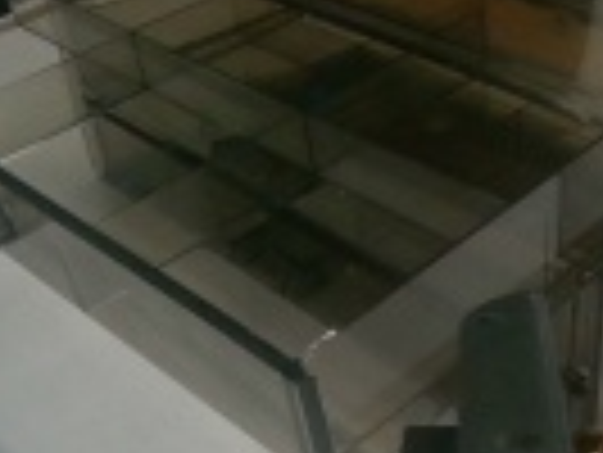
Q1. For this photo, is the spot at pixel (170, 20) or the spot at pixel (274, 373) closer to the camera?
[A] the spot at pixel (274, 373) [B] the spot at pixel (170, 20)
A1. A

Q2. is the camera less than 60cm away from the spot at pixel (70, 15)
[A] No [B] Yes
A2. B

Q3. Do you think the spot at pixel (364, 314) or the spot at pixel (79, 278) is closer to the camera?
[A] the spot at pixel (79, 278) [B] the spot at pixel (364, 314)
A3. B

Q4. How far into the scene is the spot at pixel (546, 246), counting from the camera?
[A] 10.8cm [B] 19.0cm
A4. B

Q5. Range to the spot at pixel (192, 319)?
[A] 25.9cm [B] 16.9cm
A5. B

